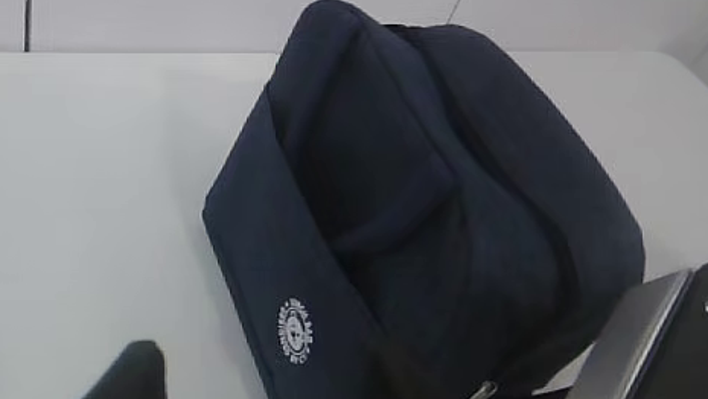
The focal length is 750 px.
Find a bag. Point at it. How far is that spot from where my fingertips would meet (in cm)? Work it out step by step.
Where the fingertips would meet: pixel (264, 394), depth ~ 12.0 cm
Bag: pixel (405, 197), depth ~ 33.9 cm
Ahead = object depth - fingertip depth = 33.9 - 12.0 = 21.9 cm
Right of the fingertips ~ 6.8 cm
Down from the fingertips ~ -3.2 cm
Total distance = sqrt(ahead**2 + right**2 + down**2) = sqrt(21.9**2 + 6.8**2 + (-3.2)**2) = 23.2 cm
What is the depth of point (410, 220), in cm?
33.5
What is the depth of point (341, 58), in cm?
38.8
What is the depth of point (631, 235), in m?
0.34
